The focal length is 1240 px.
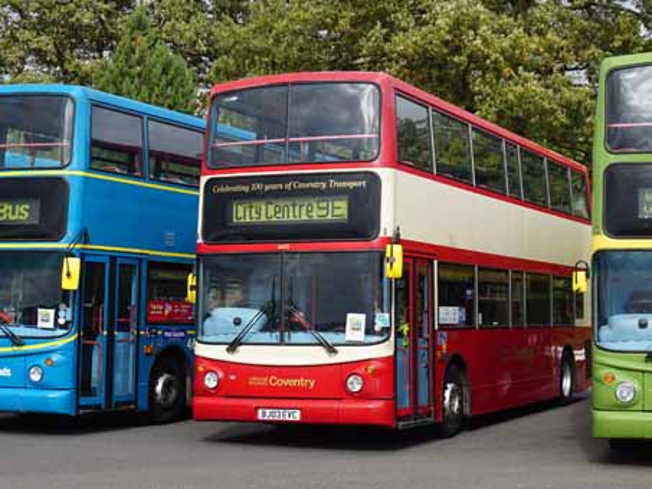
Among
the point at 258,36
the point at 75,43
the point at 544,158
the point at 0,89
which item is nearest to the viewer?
the point at 0,89

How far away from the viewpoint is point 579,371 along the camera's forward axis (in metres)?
22.8

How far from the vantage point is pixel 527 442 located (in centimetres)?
1560

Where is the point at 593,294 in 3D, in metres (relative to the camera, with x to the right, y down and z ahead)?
(2.75, 0.51, 12.59)

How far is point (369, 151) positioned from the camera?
1436cm

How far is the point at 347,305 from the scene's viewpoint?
14190mm

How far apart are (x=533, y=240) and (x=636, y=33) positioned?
1272 centimetres

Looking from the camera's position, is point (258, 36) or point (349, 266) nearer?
point (349, 266)

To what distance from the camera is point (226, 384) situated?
577 inches

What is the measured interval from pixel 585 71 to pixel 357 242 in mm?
17950

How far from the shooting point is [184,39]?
4170cm

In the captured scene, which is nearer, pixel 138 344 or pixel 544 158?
pixel 138 344

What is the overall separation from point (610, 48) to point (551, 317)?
11720mm

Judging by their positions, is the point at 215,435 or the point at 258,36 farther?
the point at 258,36

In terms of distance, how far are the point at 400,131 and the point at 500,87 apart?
43.7 feet

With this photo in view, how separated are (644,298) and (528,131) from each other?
53.1 feet

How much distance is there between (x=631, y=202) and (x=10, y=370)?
8151 millimetres

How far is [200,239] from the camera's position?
15094 millimetres

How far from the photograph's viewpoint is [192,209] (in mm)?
18858

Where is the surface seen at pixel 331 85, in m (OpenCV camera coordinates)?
(0.07, -1.89, 14.76)

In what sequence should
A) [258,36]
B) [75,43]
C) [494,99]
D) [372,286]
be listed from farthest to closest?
1. [75,43]
2. [258,36]
3. [494,99]
4. [372,286]

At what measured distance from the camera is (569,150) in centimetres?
3007

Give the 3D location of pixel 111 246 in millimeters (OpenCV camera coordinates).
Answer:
(-2871, 29, 16796)
